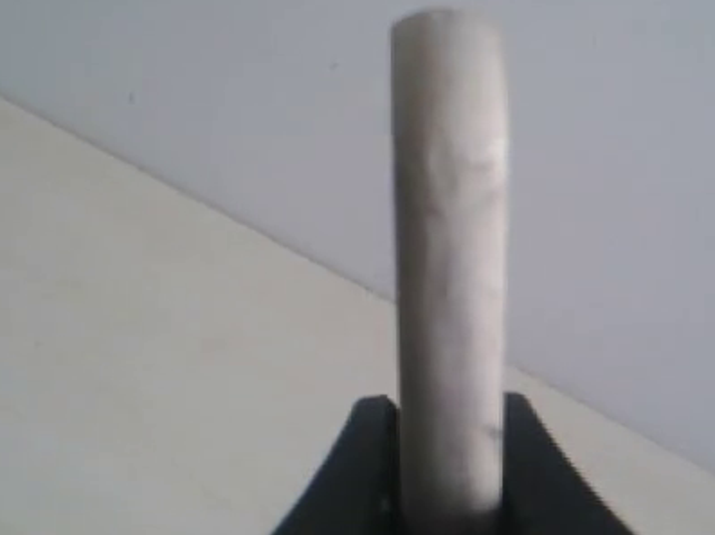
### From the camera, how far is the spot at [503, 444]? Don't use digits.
Ten centimetres.

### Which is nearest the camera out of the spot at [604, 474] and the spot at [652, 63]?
The spot at [652, 63].

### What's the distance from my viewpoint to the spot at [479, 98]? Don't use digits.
Eight centimetres.

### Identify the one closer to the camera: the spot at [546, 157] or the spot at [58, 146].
The spot at [546, 157].

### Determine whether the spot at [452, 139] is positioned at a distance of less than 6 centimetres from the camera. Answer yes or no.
No.

